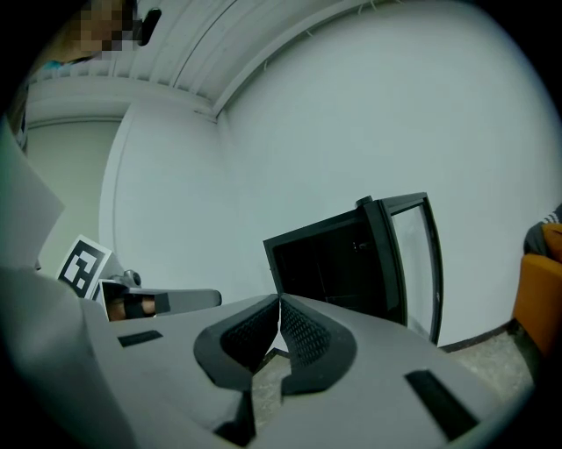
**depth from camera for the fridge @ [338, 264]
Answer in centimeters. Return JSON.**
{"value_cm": 61.4}

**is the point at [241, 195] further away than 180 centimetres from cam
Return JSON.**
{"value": false}

